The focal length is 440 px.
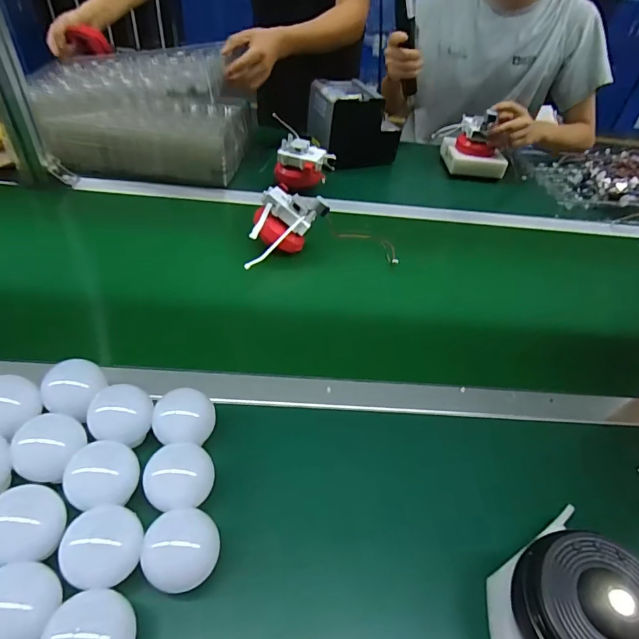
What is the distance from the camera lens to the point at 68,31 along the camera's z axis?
909mm

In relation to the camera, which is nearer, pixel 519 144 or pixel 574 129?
pixel 519 144

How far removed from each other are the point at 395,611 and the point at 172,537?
0.205m

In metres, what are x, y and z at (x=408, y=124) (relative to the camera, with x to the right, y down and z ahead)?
(0.243, -0.529, 1.186)

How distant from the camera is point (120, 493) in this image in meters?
0.381

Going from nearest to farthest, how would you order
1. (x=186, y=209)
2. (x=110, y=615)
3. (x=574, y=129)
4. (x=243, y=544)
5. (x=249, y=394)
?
(x=110, y=615) < (x=243, y=544) < (x=249, y=394) < (x=186, y=209) < (x=574, y=129)

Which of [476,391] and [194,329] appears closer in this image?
[476,391]

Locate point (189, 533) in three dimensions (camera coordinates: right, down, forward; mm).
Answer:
(-105, 172, 351)

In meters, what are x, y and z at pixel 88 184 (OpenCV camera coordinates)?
(-0.425, -0.249, 0.806)

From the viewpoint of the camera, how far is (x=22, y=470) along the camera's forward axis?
38.9 centimetres

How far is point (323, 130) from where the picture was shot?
0.916m

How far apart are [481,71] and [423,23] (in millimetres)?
180

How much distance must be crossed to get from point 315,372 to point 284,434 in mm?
523

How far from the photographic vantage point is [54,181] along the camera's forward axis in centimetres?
76.7

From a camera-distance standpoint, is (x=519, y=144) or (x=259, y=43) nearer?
(x=259, y=43)

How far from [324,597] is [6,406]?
347 millimetres

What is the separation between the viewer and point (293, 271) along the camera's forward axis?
96.6 cm

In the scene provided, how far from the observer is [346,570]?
0.410 metres

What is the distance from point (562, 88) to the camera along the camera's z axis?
3.315 feet

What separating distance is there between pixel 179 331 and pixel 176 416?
0.586 metres

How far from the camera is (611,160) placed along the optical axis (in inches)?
37.56

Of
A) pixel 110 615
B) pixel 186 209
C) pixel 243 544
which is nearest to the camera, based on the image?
pixel 110 615

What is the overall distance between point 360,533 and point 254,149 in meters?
0.789
